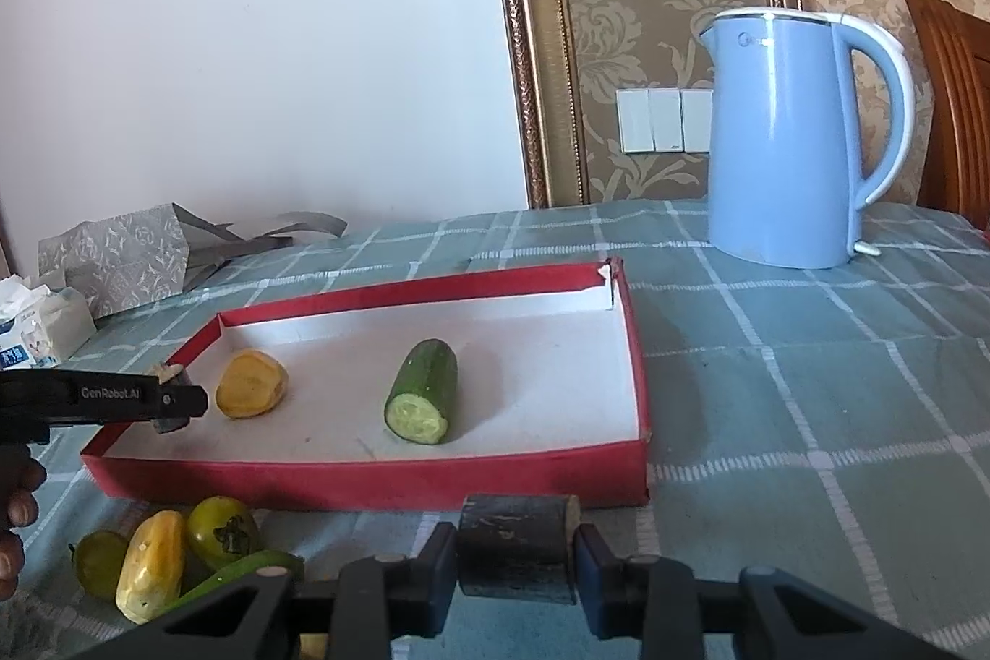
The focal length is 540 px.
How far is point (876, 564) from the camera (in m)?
0.170
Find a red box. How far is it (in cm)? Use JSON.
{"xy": [554, 411], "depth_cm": 27.6}
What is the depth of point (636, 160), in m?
0.669
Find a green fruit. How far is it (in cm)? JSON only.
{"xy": [100, 554], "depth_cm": 18.3}
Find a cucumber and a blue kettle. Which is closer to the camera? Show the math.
Cucumber: at (417, 411), depth ~ 25.6 cm
Blue kettle: at (791, 192), depth ~ 38.9 cm
Depths: 25.6 < 38.9
Answer: cucumber
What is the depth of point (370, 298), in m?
0.377
